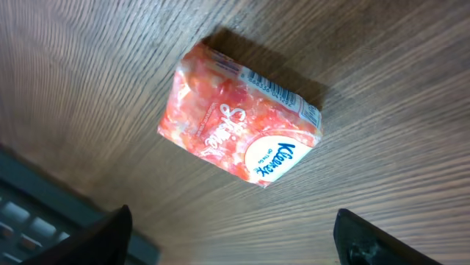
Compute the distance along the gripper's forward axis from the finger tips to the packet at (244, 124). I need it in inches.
About 1.4 in, forward only.
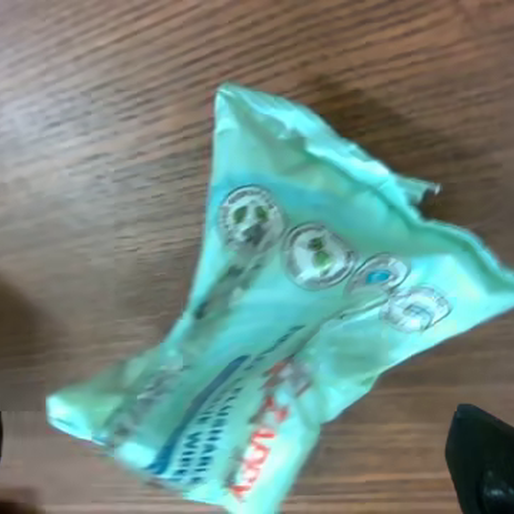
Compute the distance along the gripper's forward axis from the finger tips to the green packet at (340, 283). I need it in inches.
About 0.5 in, forward only.
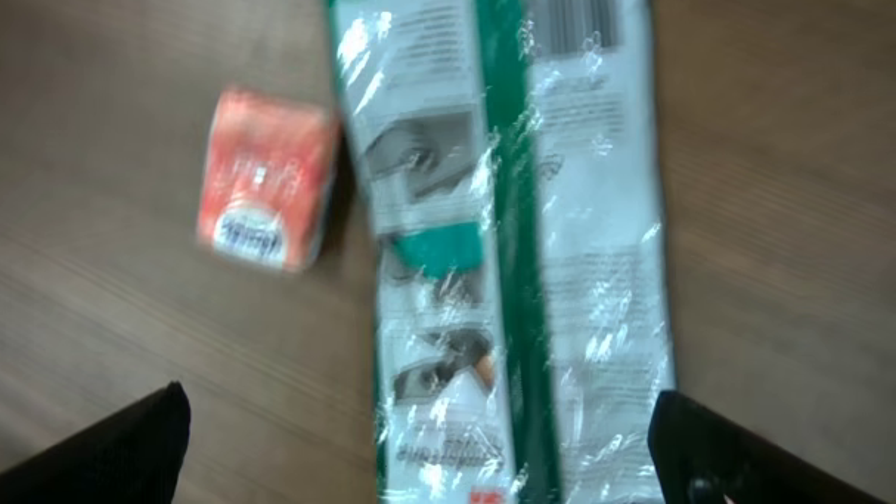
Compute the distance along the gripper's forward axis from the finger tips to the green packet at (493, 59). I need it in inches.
About 5.6 in, forward only.
